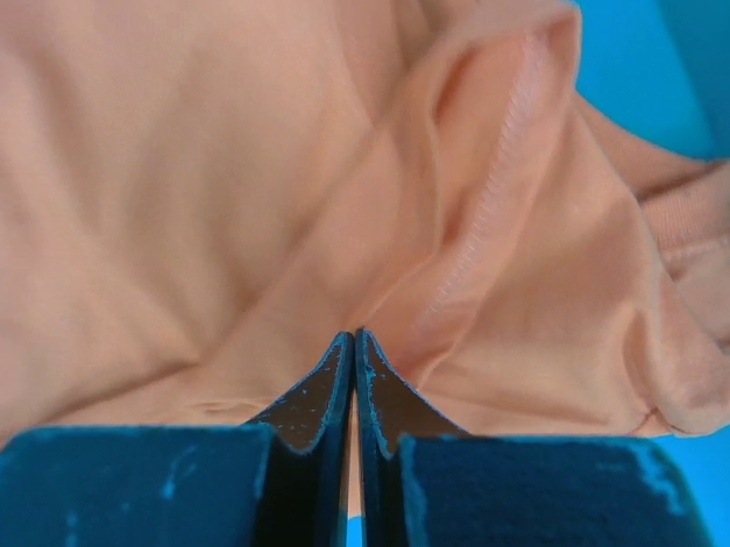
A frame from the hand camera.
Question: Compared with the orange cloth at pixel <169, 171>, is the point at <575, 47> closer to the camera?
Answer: yep

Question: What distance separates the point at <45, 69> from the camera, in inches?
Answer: The camera is 6.4 in from the point at <45, 69>.

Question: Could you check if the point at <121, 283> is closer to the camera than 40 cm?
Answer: yep

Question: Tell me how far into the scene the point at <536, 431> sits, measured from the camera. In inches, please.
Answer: It's about 6.3 in away.

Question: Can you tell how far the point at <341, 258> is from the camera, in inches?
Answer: Somewhere near 6.8 in.

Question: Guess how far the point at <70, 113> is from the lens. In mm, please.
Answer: 166 mm or so.

